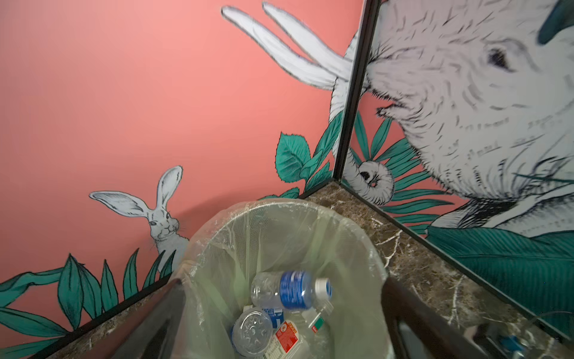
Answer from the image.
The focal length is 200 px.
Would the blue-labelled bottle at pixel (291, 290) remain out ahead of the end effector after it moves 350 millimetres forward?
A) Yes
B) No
B
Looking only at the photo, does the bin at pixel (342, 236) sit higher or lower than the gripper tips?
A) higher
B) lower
A
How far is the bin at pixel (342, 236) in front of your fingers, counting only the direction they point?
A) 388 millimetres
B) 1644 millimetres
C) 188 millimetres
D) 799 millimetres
C
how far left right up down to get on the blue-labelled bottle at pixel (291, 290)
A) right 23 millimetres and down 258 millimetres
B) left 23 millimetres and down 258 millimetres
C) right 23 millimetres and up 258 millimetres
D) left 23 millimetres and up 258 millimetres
A
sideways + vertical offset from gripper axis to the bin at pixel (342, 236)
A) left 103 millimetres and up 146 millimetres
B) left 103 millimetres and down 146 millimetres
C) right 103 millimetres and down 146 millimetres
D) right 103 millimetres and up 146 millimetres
C
